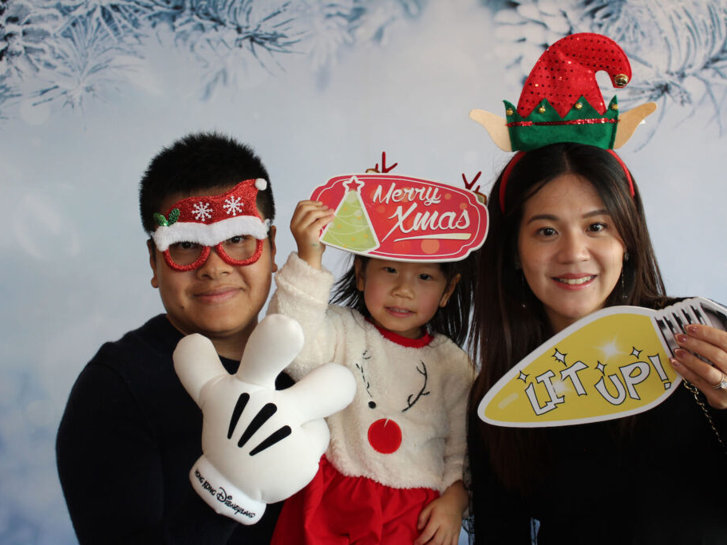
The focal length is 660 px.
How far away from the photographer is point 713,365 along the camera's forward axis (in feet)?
3.33

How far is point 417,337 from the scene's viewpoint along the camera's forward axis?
1487mm

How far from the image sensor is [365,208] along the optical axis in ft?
4.54

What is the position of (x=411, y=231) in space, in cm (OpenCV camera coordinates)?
(10, -9, 137)

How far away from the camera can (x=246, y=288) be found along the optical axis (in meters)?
1.27

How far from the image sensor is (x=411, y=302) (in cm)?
139

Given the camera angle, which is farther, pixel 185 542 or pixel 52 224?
pixel 52 224

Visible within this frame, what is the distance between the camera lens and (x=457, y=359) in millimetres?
1474

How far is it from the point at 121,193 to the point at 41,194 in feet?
0.88

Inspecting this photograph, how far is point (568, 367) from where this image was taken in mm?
1154

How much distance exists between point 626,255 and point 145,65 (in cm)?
181

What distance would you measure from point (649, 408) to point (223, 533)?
72 centimetres

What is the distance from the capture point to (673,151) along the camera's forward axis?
8.32 ft

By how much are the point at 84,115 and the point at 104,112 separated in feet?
0.23

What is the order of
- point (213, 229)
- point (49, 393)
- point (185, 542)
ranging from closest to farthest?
point (185, 542) → point (213, 229) → point (49, 393)

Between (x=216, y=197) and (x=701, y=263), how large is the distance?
2.06 metres

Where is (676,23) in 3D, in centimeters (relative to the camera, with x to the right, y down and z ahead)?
(120, -95, 252)

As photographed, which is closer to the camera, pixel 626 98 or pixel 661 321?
pixel 661 321

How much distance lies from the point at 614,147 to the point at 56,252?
1827 mm

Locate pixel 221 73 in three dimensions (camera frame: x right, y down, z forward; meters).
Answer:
(-0.51, -0.72, 2.37)

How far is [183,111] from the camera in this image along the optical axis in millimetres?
2351

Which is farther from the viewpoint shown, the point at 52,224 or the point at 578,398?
the point at 52,224

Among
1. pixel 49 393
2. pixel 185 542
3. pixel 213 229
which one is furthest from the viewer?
pixel 49 393
